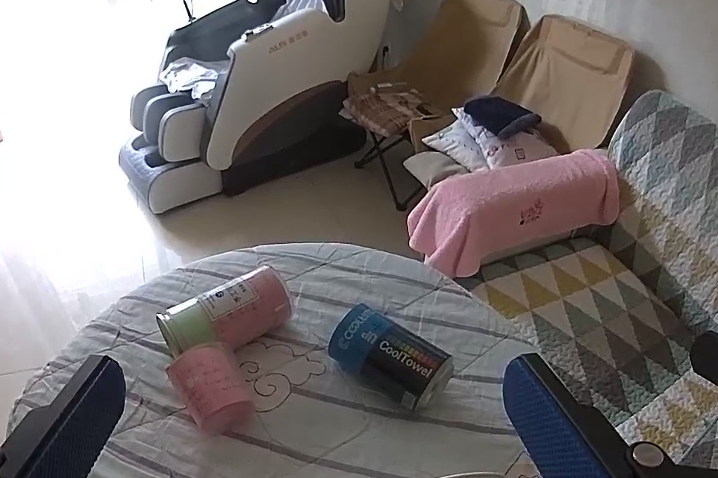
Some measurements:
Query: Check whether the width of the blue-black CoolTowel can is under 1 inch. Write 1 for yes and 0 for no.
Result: 0
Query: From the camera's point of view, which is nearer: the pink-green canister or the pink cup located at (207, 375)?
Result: pink cup
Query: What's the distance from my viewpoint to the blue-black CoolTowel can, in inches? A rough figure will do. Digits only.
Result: 17
